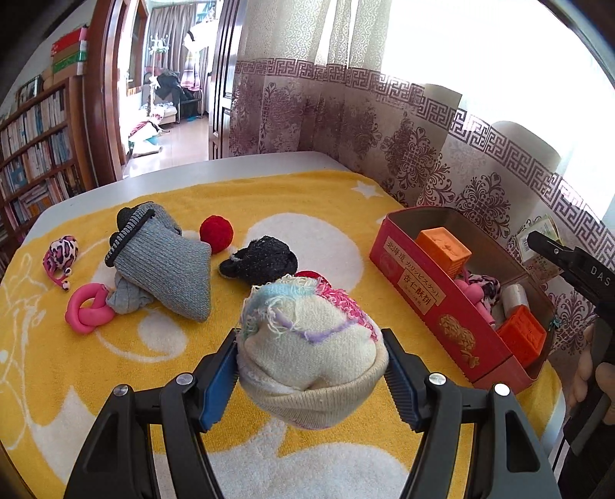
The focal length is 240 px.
Distance of the surface at (291, 263) from the lens? Use a full sentence. Answer: From the lens, the surface at (291, 263) is about 8.3 in away.
Distance of the surface at (486, 307) from the lens? Use a full sentence. Answer: From the lens, the surface at (486, 307) is about 7.9 in away.
Distance of the surface at (467, 237) from the lens? Use a full sentence. Answer: From the lens, the surface at (467, 237) is about 12.4 in away.
Distance of the surface at (341, 414) from the lens? Use a full sentence. Answer: From the lens, the surface at (341, 414) is about 3.3 in away.
